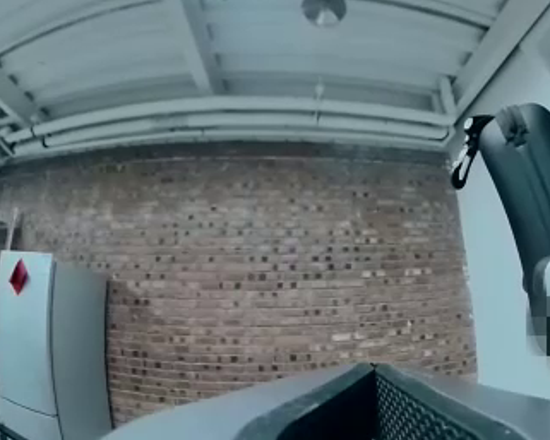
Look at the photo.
> How far away from the viewer does the spot at pixel <364, 314> sit? Roughly is fine.
1.5 m
> How far is the spot at pixel <280, 368> to the spot at pixel <432, 363>? Roughly is fine.
1.0 m
> Could you work out the distance between the spot at pixel <364, 314> and the spot at pixel <153, 396>? Roughly is fine.
1.5 m
> How far off is the spot at pixel <280, 368> from whoever took this picture? Roughly is fine.
1.5 m
> The spot at pixel <232, 86> is how far from the spot at pixel <403, 319>? Roughly is fine.
2.1 m
> Give the range difference of the spot at pixel <232, 86> relative to the spot at pixel <153, 396>. Roughly is fine.
0.4 m
> Quick one: depth of the spot at pixel <379, 86>? Roughly is fine.
1.8 m
> What is the depth value of the spot at pixel <403, 319>? Roughly is fine.
1.5 m
